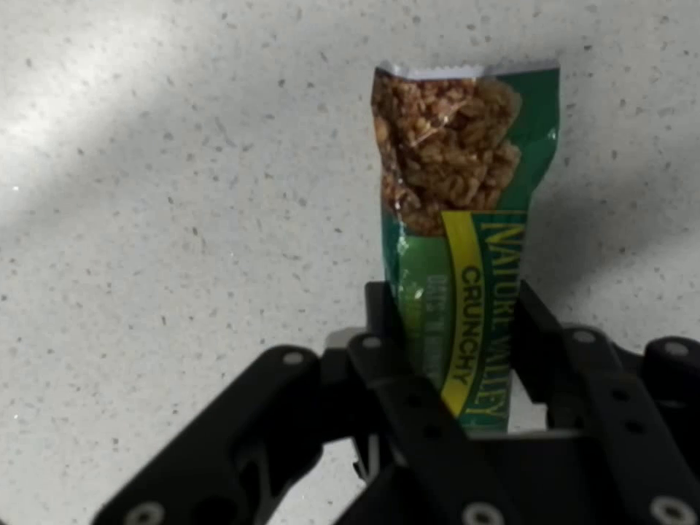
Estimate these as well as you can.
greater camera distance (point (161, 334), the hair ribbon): no hair ribbon in this image
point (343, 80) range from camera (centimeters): 17.7
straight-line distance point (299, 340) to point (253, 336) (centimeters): 1.8
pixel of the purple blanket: purple blanket not visible
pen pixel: not in this picture
